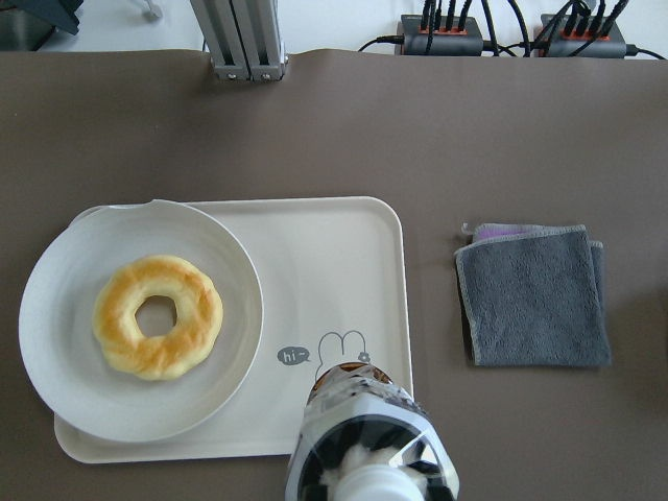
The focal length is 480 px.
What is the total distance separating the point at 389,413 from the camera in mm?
177

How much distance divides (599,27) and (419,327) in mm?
425

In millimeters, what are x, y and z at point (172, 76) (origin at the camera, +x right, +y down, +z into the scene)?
(-160, -170, 474)

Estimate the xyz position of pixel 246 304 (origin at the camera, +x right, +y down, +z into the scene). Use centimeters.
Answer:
(-7.9, 4.9, 43.1)

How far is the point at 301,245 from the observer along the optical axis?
0.448 meters

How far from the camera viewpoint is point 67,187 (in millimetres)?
454

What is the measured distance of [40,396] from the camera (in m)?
0.422

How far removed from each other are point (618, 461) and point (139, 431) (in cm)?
41.3

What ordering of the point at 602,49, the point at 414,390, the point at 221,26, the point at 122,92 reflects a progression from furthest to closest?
the point at 602,49 > the point at 122,92 > the point at 414,390 > the point at 221,26

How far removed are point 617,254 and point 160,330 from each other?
0.426 metres

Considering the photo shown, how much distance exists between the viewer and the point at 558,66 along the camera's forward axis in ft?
1.601

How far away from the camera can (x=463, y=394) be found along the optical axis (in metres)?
0.431

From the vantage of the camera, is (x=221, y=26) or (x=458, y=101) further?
(x=458, y=101)

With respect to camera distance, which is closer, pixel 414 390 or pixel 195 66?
pixel 414 390

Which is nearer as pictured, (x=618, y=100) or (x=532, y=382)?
(x=532, y=382)

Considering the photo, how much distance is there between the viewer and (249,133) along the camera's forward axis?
0.467 metres

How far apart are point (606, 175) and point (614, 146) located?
32 mm

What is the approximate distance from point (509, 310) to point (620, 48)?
1.173ft

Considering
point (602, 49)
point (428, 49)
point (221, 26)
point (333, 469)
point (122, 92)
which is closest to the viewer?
point (333, 469)

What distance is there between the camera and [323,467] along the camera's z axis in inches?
6.54

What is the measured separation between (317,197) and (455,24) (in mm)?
298

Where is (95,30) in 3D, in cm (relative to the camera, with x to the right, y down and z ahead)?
(-29.5, -26.9, 59.3)

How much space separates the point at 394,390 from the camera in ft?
0.704
